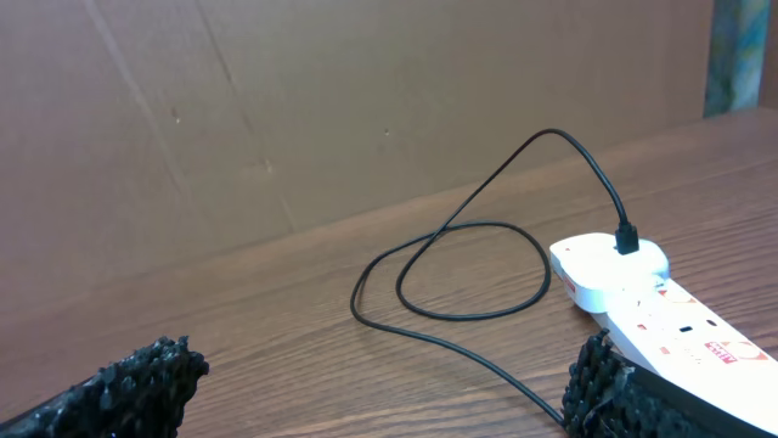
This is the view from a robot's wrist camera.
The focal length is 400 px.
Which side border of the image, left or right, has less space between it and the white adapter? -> right
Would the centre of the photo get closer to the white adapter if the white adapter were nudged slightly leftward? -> yes
